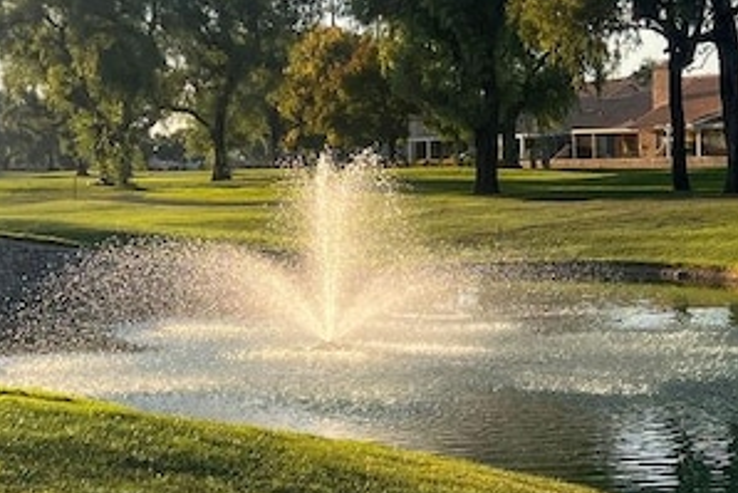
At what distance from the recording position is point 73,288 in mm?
35361

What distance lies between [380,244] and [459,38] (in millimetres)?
17985

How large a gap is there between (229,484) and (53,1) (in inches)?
2755

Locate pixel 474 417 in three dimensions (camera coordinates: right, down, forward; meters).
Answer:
(1.20, 1.95, 16.52)

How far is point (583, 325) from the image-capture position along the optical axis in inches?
1001

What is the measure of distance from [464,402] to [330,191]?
52.3ft

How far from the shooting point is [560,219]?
43.9 m

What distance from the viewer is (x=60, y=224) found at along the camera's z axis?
1757 inches

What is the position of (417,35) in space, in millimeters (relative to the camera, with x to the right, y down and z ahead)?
(1930, -8418, 57050)

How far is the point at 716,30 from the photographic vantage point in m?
49.1

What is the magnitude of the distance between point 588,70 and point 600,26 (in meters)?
3.87

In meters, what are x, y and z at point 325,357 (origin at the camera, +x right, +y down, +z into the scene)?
(-0.64, 1.64, 21.22)

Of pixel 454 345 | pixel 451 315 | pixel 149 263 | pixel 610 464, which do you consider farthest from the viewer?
pixel 149 263

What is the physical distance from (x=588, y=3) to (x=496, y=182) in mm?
12408

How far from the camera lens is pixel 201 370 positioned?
2019cm

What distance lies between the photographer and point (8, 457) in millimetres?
9739

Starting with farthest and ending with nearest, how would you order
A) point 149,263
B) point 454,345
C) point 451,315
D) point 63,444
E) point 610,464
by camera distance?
point 149,263, point 451,315, point 454,345, point 610,464, point 63,444

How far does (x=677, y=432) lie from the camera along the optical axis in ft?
51.4

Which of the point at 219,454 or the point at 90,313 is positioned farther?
the point at 90,313

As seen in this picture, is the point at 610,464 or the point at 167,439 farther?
the point at 610,464

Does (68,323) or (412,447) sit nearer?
(412,447)

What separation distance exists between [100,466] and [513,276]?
26.2m

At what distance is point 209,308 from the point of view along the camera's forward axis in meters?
29.9
